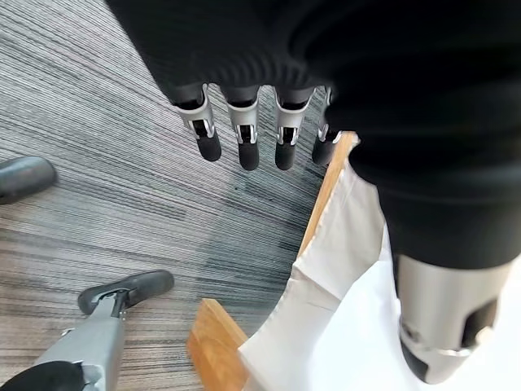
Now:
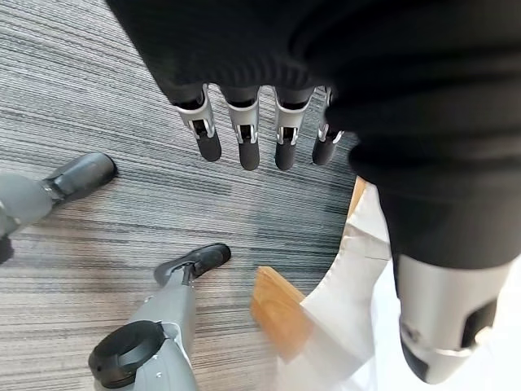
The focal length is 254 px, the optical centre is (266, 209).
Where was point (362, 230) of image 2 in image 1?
[306, 276]
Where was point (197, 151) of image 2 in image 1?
[155, 170]
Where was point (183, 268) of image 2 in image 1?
[115, 295]
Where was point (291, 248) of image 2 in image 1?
[240, 281]
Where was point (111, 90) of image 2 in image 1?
[69, 95]
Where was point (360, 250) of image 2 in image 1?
[302, 295]
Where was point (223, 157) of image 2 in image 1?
[181, 181]
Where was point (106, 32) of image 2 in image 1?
[76, 38]
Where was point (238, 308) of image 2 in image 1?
[173, 343]
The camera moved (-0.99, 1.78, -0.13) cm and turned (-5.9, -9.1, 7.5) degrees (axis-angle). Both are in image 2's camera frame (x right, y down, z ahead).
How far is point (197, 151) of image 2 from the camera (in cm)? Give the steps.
Match in image 1: (155, 170)
Lens distortion: small
Without the rotation = (155, 170) rotated by (5.9, 9.1, -7.5) degrees = (193, 158)
Disparity in y = 158 - 151 = 7 px, too small to triangulate
Depth by eye ~ 55.7 cm
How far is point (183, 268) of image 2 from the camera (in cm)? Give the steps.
Match in image 1: (115, 295)
Lens distortion: small
Without the rotation = (115, 295) rotated by (5.9, 9.1, -7.5) degrees = (178, 276)
Disparity in y = 276 - 268 = 8 px, too small to triangulate
Depth by eye ~ 55.4 cm
